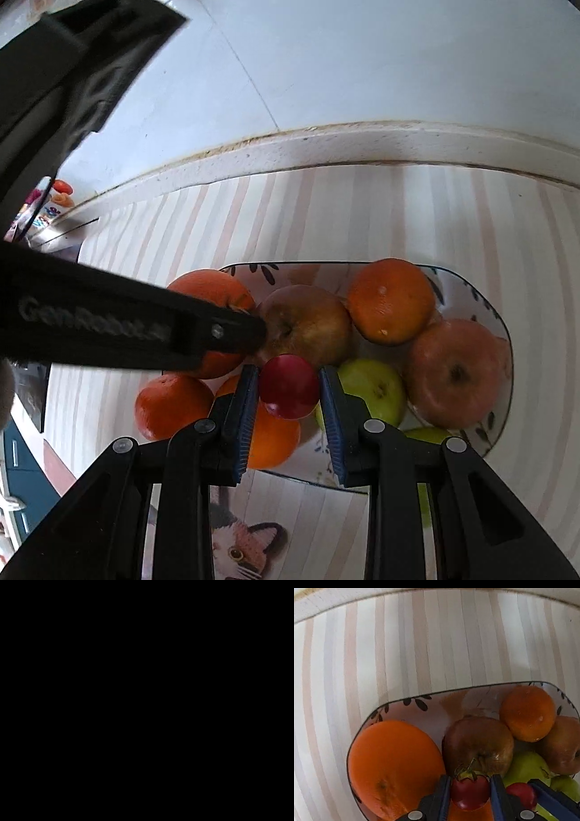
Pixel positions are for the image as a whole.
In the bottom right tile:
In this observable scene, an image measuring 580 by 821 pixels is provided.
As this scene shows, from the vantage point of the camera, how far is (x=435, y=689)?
196 millimetres

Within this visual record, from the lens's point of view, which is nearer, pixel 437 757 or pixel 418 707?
pixel 437 757

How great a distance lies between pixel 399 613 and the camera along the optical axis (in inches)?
7.66

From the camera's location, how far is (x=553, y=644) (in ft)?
0.686

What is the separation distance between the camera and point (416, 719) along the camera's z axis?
0.579 feet

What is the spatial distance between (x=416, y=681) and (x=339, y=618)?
0.434 ft

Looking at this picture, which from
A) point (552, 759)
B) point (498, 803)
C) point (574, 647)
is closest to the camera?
point (498, 803)

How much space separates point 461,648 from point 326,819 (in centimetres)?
27.2

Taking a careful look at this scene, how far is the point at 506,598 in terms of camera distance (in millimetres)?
205

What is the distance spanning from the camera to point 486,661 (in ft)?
0.658

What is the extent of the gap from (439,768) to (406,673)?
0.354 feet

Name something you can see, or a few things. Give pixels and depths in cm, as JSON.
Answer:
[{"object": "leaf-patterned plate", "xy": [410, 710], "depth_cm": 17.0}, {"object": "small red tomato", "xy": [469, 794], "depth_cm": 9.8}, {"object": "striped tablecloth", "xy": [331, 707], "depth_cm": 18.6}]

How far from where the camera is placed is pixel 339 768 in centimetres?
18.4

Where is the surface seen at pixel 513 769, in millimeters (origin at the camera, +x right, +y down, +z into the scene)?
(67, 57, 147)

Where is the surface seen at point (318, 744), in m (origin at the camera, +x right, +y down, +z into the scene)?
(-0.143, 0.040, 0.183)

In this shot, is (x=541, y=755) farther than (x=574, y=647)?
No

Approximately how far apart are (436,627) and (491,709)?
0.360 feet

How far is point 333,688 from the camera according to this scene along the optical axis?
0.187 meters
